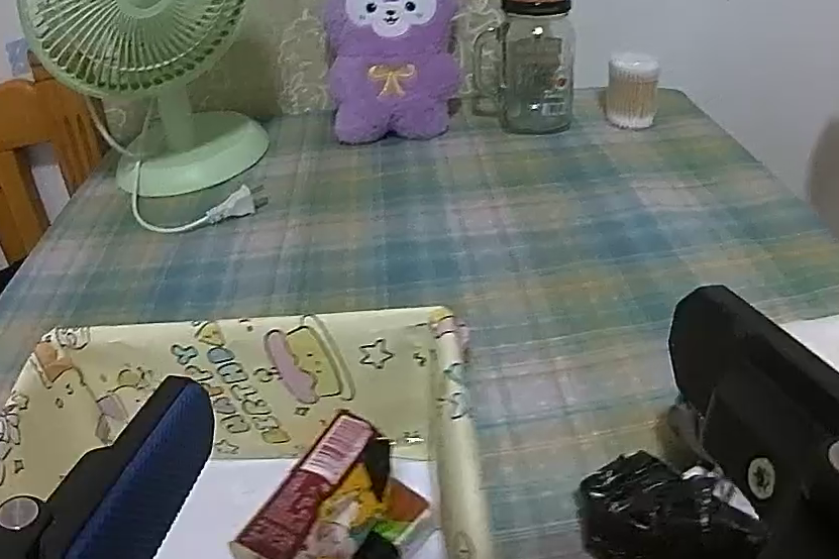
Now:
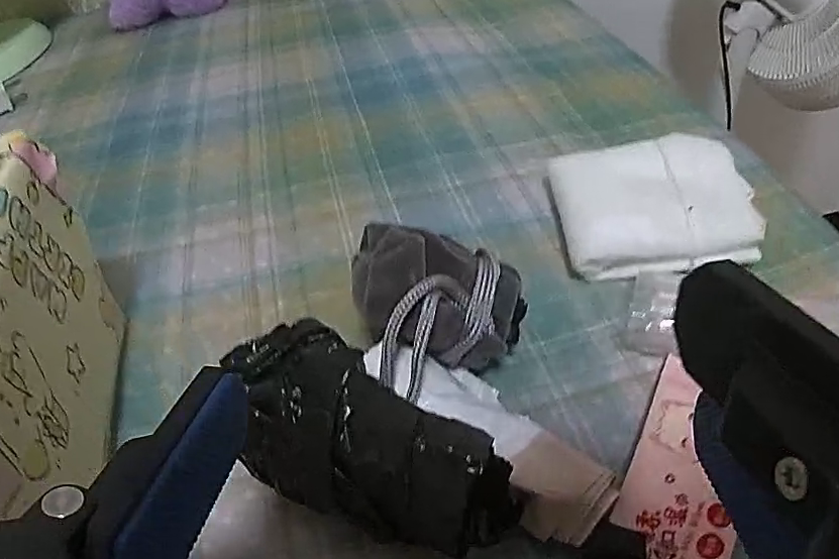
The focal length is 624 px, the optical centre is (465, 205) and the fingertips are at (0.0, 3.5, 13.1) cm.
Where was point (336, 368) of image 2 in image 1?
[693, 492]
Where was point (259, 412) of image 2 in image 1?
[635, 523]
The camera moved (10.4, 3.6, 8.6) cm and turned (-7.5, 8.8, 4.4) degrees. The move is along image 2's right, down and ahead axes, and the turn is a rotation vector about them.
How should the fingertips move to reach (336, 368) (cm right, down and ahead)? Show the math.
Same point in image 1: (693, 492)
Lens distortion: too large to triangulate
Depth ≈ 17.4 cm
Right of the camera ≈ -3.8 cm
Down from the camera ≈ 4.8 cm
From the fingertips = (right, down, depth) − fingertips = (-3.8, 4.8, 17.4) − (0.0, 3.5, 13.1) = (-3.8, 1.3, 4.3) cm
Would the fingertips close on that exact spot? no
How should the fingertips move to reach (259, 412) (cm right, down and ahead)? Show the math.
Same point in image 1: (635, 523)
Lens distortion: too large to triangulate
Depth ≈ 17.3 cm
Right of the camera ≈ -6.2 cm
Down from the camera ≈ 6.2 cm
From the fingertips = (right, down, depth) − fingertips = (-6.2, 6.2, 17.3) − (0.0, 3.5, 13.1) = (-6.2, 2.7, 4.2) cm
Would the fingertips close on that exact spot? no
